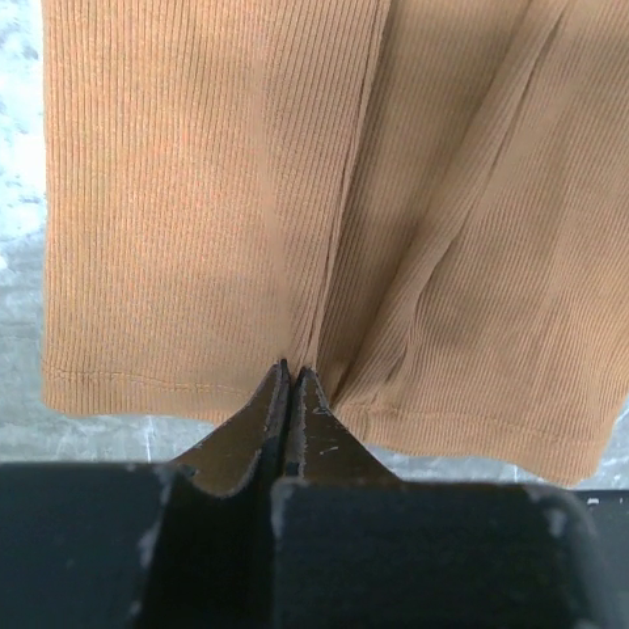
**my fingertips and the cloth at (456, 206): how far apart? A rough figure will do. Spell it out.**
Sixty-nine millimetres

